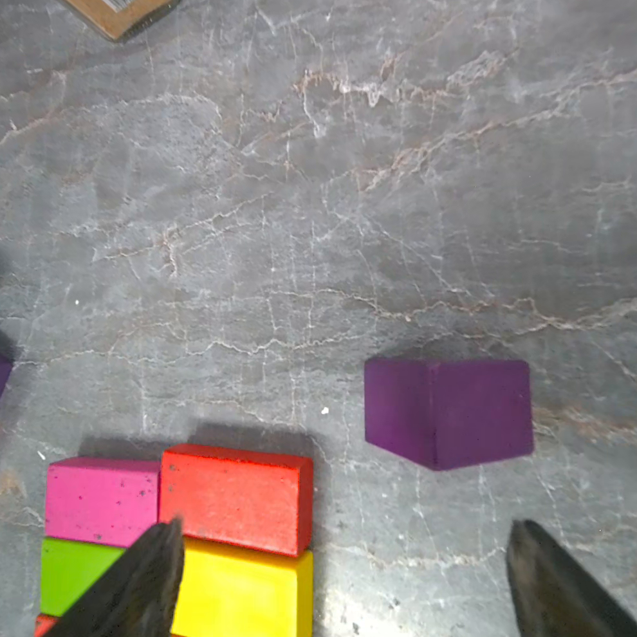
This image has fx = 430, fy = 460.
Relative to the end effector, the purple brick at (449, 414) falls on the right.
Ignoring sideways offset, the purple brick at (449, 414) is ahead of the fingertips along the gripper's pointing direction by 0.038m.
Looking through the camera, the yellow brick at (248, 591) is about 0.158m away.
Getting the TCP in line with the yellow brick at (248, 591) takes 0.036m left and 0.072m down.
